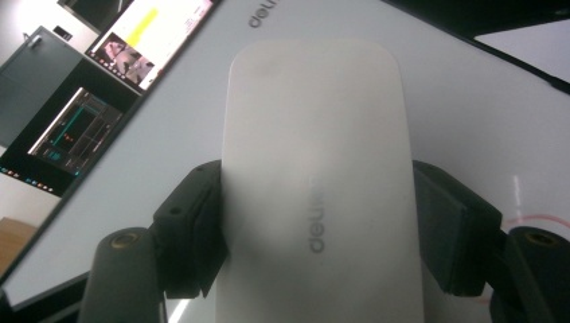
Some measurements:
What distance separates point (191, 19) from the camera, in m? About 1.530 m.
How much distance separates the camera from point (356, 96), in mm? The depth is 95 mm.
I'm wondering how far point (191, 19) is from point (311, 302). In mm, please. Roughly 1725 mm.
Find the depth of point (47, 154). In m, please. 1.383 m.
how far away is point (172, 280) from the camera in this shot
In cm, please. Around 7.1 cm.
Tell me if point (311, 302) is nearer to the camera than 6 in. Yes.
